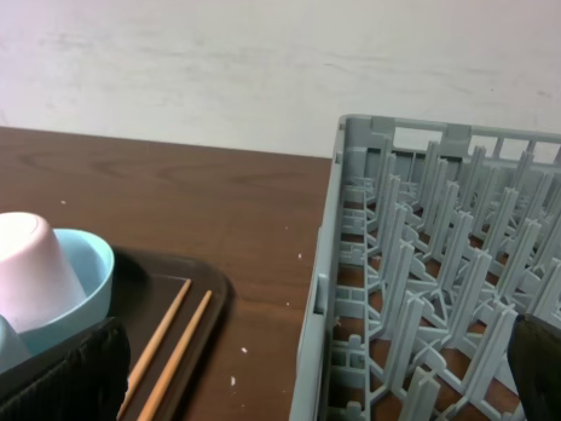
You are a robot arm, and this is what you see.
The camera sees the spot at pixel (94, 11) at a depth of 57 centimeters.
The depth of the spot at pixel (365, 190) is 49 centimeters.
Out of the spot at pixel (120, 51) and the spot at pixel (376, 220), closest to the camera is the spot at pixel (376, 220).
Of the spot at pixel (370, 226) and the spot at pixel (140, 312), the one in front from the camera's view is the spot at pixel (140, 312).
The spot at pixel (455, 328) sits 29 centimeters from the camera.
The straight-line distance between the spot at pixel (365, 190) and the spot at pixel (120, 51) is 41 centimeters.
